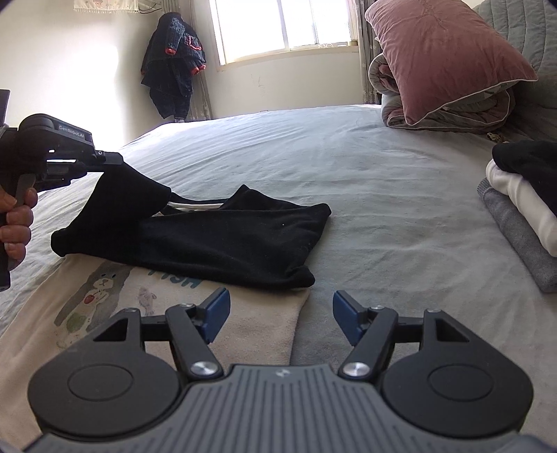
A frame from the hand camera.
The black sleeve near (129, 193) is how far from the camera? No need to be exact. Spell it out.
thirty centimetres

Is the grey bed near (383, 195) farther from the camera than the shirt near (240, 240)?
yes

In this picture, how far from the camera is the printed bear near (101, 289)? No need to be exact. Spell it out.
twenty-four centimetres

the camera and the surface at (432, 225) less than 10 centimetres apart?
no

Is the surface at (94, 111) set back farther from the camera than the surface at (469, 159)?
yes

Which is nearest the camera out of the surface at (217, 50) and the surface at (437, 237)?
the surface at (437, 237)

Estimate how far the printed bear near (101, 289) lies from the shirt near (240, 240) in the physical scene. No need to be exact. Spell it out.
eighteen centimetres

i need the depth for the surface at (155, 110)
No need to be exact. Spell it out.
two hundred eighteen centimetres

